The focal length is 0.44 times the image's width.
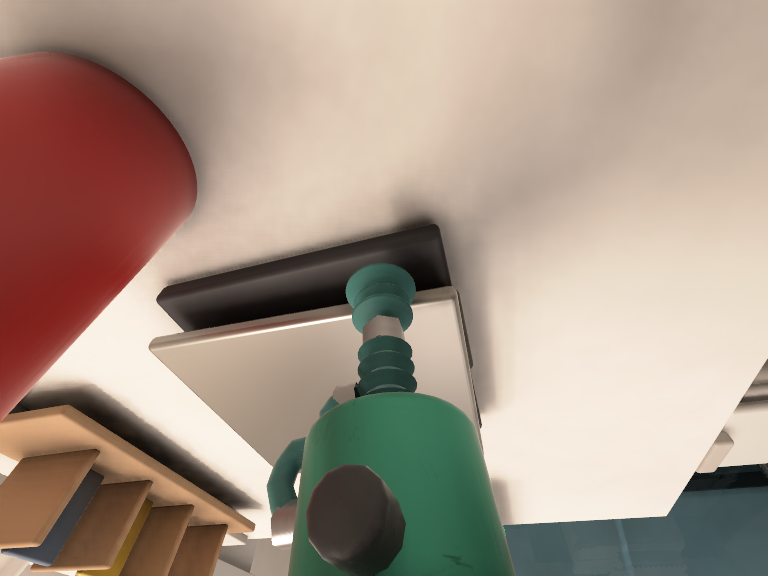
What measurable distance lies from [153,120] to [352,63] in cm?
7.0

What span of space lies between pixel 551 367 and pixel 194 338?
194mm

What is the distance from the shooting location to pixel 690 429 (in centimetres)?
25.1

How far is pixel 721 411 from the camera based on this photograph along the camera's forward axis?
23.5 cm

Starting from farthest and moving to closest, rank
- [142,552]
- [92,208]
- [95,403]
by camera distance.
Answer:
[142,552], [95,403], [92,208]

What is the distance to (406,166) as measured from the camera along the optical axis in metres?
0.13

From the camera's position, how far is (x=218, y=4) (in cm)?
10.4

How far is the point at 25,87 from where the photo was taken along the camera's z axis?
0.09 meters

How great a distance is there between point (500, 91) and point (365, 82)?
4.5cm

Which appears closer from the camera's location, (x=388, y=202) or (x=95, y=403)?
(x=388, y=202)

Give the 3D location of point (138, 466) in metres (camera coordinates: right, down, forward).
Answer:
(-0.187, 0.136, 0.266)

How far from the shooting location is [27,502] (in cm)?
22.8

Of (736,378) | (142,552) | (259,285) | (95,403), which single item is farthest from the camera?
(142,552)

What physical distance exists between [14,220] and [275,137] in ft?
0.26

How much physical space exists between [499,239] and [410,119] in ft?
0.21

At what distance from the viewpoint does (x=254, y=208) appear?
0.15 metres

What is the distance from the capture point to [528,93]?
0.12m

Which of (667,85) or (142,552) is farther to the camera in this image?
(142,552)

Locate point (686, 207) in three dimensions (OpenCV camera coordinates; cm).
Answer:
(12.2, -3.3, 14.1)

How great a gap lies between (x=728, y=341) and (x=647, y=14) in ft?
0.59

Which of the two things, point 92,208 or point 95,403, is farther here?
point 95,403

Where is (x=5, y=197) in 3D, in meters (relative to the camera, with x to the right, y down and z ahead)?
(-0.080, -0.019, 0.074)

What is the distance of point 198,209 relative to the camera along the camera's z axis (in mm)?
149
